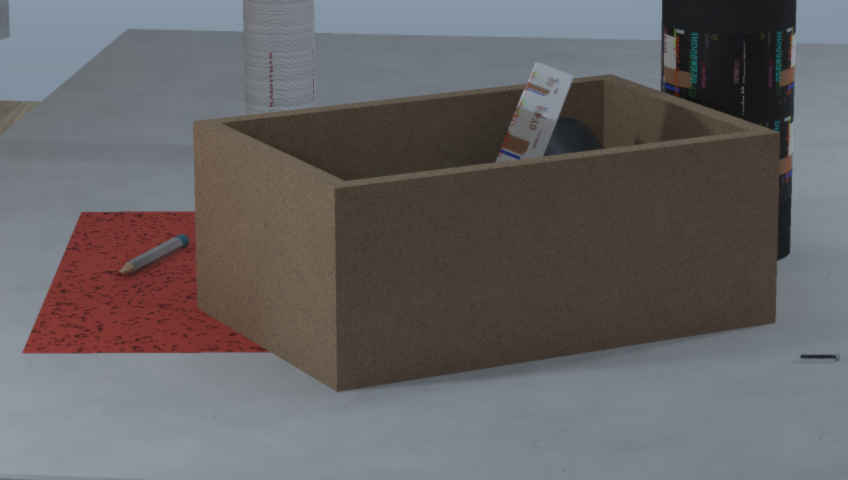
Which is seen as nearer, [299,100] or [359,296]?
[359,296]

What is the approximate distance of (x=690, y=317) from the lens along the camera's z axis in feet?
6.315

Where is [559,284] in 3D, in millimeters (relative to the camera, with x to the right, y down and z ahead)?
(80, 26, 1876)

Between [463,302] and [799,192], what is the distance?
1.657 feet

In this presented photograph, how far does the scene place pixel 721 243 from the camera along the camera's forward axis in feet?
6.310

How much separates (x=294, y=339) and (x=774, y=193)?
1.015ft

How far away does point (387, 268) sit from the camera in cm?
181.9

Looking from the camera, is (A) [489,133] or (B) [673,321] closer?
(B) [673,321]

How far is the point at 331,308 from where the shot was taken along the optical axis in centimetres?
181.5

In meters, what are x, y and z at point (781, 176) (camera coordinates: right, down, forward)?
(0.235, -0.042, 2.087)

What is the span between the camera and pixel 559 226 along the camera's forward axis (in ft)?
6.124

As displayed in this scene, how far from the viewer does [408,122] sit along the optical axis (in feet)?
6.624

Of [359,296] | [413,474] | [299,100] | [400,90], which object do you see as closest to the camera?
[413,474]

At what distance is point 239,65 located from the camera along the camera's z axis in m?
2.736

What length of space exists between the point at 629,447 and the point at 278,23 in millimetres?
718

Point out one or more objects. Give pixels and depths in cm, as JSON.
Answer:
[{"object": "pencil", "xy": [154, 255], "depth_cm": 209.2}]

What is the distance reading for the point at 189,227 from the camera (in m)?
2.191

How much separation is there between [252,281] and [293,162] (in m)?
0.094
